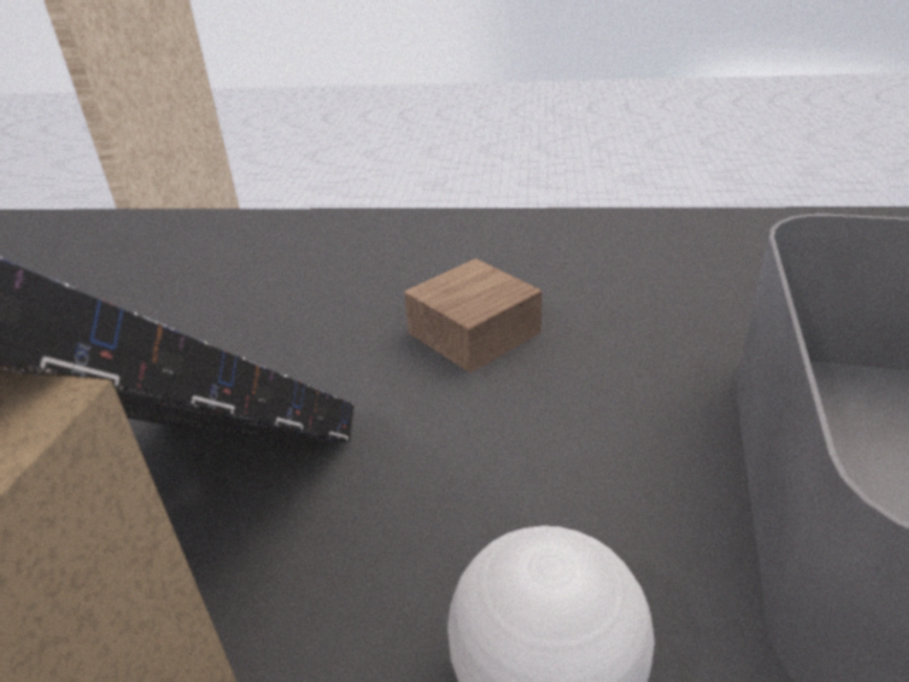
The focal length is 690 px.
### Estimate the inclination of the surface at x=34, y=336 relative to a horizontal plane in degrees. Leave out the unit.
90

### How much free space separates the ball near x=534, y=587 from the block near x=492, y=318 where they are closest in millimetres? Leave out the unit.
132

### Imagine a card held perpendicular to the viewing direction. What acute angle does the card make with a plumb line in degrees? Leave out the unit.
34

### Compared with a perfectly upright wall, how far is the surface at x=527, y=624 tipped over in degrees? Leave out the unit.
54

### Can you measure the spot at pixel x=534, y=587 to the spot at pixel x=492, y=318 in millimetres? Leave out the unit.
177

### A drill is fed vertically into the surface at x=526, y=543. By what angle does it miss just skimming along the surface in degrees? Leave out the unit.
66

